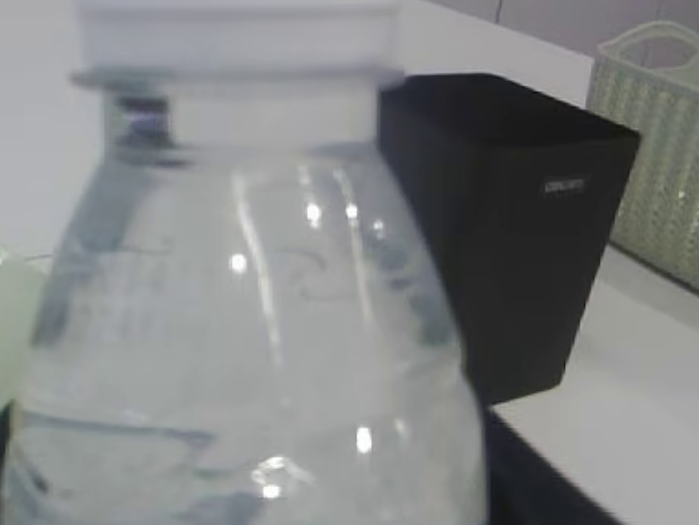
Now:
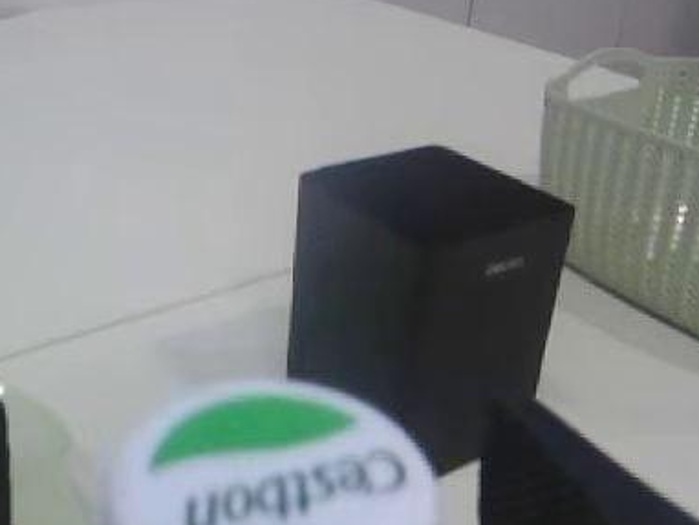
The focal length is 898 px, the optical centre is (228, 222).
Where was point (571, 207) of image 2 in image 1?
[636, 136]
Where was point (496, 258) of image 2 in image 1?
[558, 177]
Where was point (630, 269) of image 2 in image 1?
[673, 248]
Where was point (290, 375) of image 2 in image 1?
hidden
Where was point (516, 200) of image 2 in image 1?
[580, 123]
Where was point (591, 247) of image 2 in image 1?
[635, 225]
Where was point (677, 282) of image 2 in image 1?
out of view
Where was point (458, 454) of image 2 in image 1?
[489, 396]
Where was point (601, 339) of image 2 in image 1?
[637, 309]
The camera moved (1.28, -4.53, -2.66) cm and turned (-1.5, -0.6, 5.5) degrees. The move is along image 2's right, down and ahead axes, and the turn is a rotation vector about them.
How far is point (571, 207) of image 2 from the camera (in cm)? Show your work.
Same point in image 1: (636, 136)
Lens distortion: small
Corrected for the turn = (636, 136) rotated by (1.5, 0.6, -5.5) degrees = (637, 72)
Parallax in y = 72 - 207 = -135 px
Pixels from centre = 72 - 222 = -150 px
Depth = (focal length · move down - pixels from centre · move ahead) / parallax = (898 · (-4.53) - (-150) · (-2.66)) / (-135) = (-4067.94 - 399) / (-135) = -4466.94 / (-135) = 33.1 cm
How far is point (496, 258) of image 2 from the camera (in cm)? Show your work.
Same point in image 1: (558, 177)
Lens distortion: small
Corrected for the turn = (558, 177) rotated by (1.5, 0.6, -5.5) degrees = (562, 121)
Parallax in y = 121 - 258 = -137 px
Pixels from centre = 121 - 222 = -101 px
Depth = (focal length · move down - pixels from centre · move ahead) / parallax = (898 · (-4.53) - (-101) · (-2.66)) / (-137) = (-4067.94 - 268.66) / (-137) = -4336.6 / (-137) = 31.7 cm
